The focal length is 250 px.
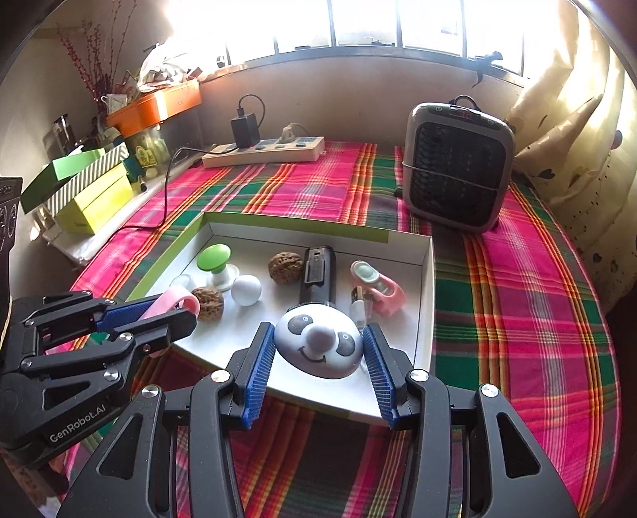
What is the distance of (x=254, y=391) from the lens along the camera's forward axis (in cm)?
7.8

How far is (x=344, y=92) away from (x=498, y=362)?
0.539m

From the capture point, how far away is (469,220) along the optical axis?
221mm

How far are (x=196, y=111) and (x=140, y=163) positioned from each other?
211mm

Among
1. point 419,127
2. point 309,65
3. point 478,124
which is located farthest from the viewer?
point 309,65

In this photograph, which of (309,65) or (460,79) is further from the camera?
(309,65)

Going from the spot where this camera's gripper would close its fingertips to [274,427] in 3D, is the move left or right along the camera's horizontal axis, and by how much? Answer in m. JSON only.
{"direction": "left", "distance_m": 0.029}

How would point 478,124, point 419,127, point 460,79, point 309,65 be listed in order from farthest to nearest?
1. point 309,65
2. point 460,79
3. point 419,127
4. point 478,124

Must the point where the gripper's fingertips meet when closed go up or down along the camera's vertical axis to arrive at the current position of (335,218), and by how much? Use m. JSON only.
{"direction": "up", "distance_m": 0.093}

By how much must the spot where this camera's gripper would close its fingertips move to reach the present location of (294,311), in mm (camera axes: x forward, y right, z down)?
(-8, -12, -15)

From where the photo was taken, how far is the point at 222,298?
7.54 inches

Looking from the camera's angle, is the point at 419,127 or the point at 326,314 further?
the point at 419,127

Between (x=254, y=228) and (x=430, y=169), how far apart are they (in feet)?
0.625

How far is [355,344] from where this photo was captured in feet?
0.366

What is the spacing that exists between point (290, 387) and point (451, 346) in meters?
0.122

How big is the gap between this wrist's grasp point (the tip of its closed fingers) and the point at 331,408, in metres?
0.041

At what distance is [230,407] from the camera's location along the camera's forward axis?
6.7 cm

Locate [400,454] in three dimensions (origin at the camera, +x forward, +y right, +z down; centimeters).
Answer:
(11.2, 5.2, 11.5)

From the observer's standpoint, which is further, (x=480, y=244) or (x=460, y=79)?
(x=460, y=79)

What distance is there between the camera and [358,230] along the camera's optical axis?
20.9 centimetres

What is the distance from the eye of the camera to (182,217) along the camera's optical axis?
323 millimetres

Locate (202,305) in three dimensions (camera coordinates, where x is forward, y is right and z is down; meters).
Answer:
(0.177, -0.089, 0.029)

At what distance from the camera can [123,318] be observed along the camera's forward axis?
0.365ft

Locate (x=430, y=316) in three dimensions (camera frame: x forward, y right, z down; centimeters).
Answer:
(14.4, 7.3, 3.2)

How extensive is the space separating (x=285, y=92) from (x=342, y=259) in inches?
18.66

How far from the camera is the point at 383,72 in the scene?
369 millimetres

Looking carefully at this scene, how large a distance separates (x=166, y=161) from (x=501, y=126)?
665mm
